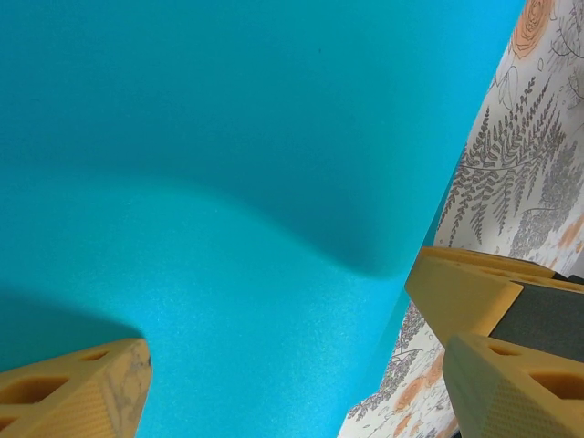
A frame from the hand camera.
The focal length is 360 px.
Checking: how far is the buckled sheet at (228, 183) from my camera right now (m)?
0.092 m.
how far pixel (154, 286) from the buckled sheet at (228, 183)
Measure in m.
0.032 m.
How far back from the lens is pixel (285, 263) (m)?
0.114 m.
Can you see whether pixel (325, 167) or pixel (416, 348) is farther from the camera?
Pixel (416, 348).
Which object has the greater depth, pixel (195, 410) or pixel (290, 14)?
Pixel (195, 410).
